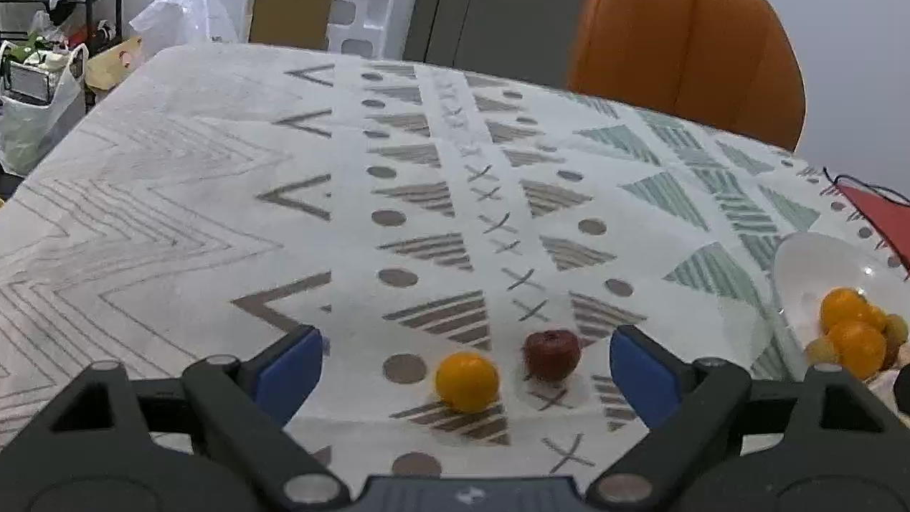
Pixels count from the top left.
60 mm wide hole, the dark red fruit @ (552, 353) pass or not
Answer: yes
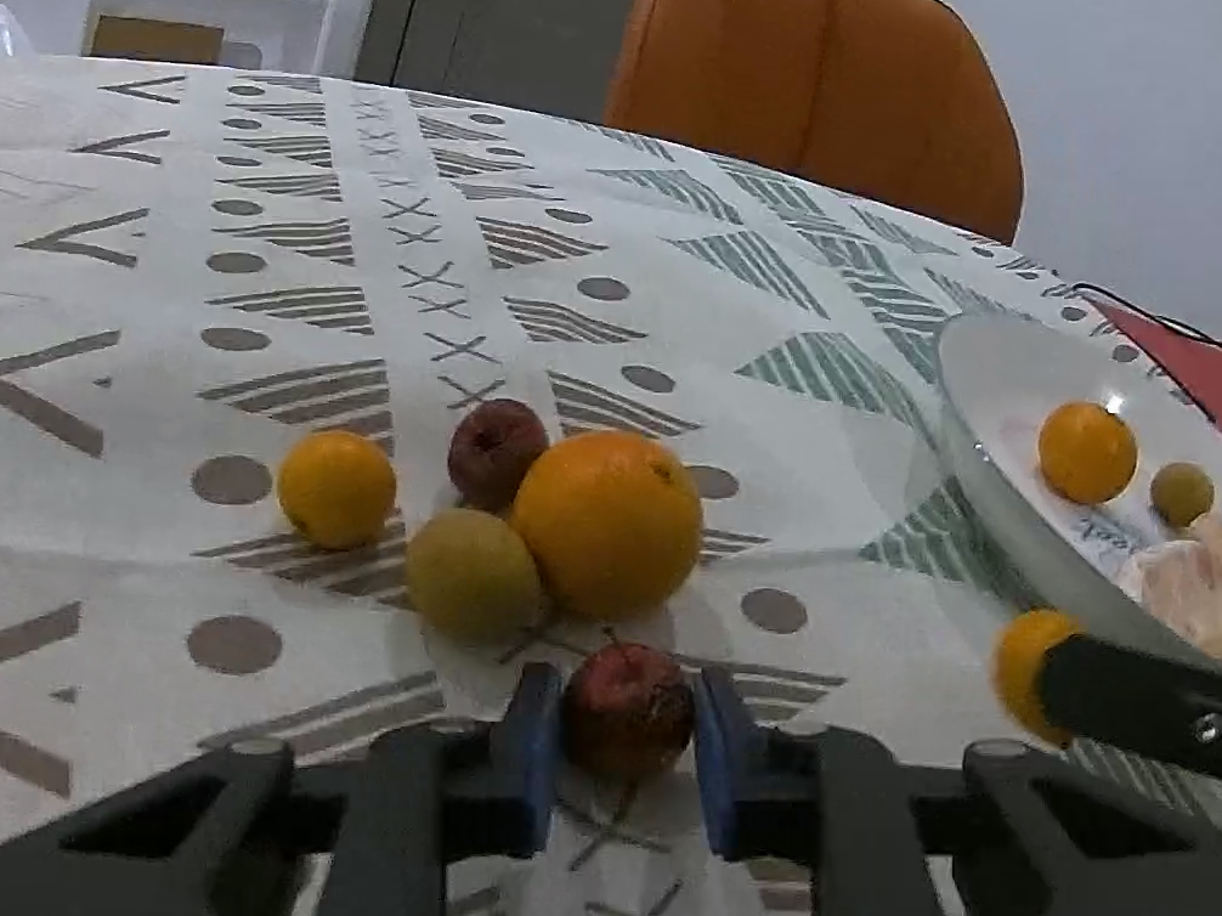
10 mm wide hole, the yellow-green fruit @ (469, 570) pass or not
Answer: no
